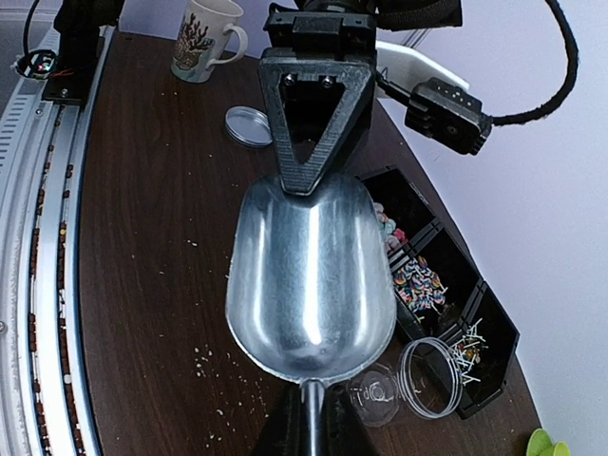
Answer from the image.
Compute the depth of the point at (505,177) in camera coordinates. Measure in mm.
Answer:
Estimated at 603 mm.
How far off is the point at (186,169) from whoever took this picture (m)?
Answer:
Approximately 0.385 m.
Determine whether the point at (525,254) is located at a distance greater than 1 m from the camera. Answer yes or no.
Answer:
No
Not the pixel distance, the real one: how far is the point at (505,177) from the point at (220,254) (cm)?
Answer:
I'd say 59.8 cm.
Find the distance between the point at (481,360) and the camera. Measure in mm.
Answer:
Around 444 mm.
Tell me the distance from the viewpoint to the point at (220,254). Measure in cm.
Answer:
Roughly 34.6 cm from the viewpoint.
